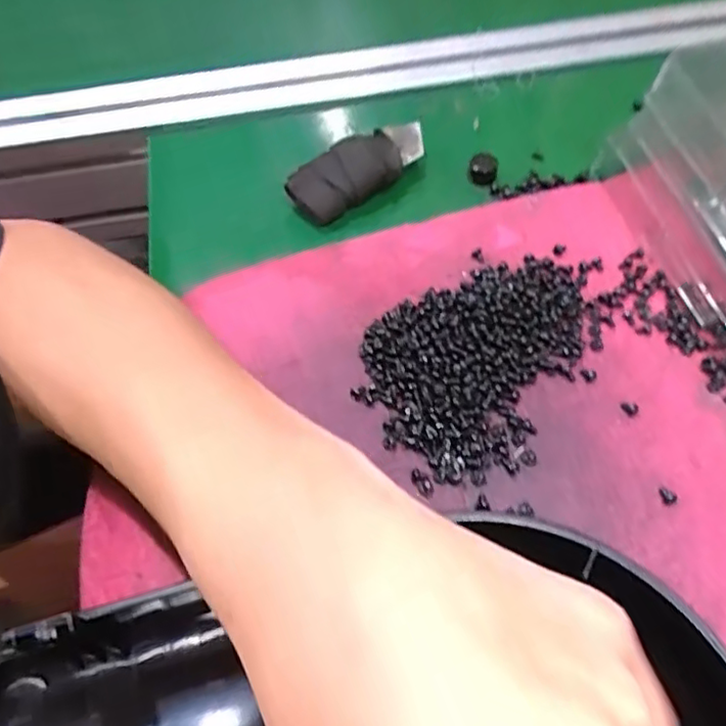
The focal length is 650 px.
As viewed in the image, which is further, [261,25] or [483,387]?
[261,25]

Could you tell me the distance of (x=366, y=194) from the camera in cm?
31.6

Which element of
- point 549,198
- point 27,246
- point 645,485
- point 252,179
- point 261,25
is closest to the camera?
point 645,485

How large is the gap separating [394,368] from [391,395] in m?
0.010

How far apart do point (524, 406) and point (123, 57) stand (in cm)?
42.3

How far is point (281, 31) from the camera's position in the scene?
2.575ft

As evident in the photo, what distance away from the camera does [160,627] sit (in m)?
0.198

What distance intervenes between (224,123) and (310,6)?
0.526m

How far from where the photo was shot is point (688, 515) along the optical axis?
0.746 ft

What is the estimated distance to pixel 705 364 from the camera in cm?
25.7

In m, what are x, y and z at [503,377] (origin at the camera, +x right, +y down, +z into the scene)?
(0.055, 0.006, 0.252)

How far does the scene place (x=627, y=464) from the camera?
0.778 ft

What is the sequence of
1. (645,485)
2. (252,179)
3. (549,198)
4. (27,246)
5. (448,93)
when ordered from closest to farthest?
(645,485), (27,246), (549,198), (448,93), (252,179)

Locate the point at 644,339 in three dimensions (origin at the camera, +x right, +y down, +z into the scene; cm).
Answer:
(11.5, -0.9, 26.5)

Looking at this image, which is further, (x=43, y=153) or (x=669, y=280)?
(x=43, y=153)

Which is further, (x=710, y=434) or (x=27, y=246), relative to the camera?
(x=27, y=246)

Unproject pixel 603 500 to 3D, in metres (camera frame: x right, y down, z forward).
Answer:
(0.086, 0.049, 0.231)

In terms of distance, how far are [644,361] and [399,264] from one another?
109 millimetres

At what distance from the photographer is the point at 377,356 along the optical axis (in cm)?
25.6

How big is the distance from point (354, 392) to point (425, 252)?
0.077 meters

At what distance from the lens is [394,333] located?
25.9cm

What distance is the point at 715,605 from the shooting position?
0.694ft

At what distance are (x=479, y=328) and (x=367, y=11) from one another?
2.637 ft
